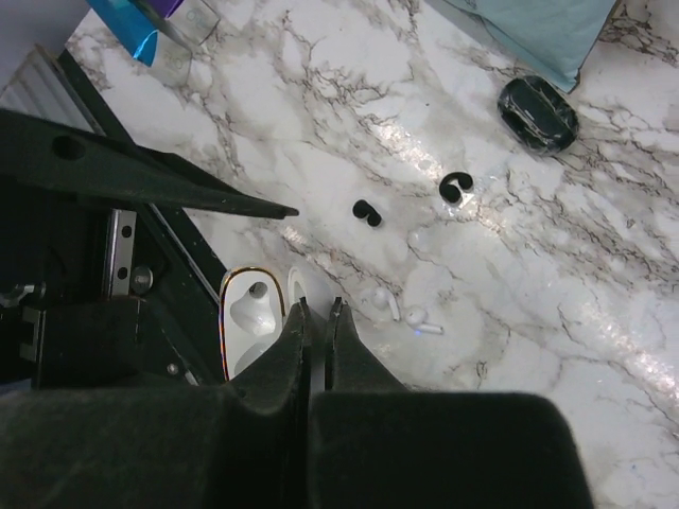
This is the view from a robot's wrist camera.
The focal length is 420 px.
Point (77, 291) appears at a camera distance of 0.185 metres.
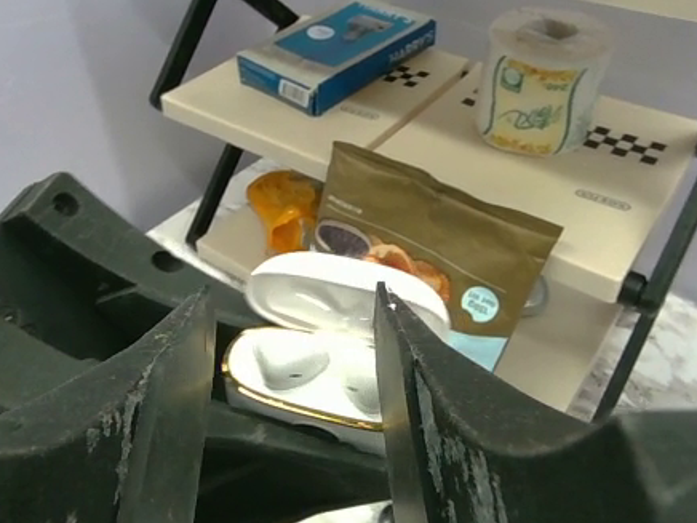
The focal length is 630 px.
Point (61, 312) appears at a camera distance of 0.178 metres.
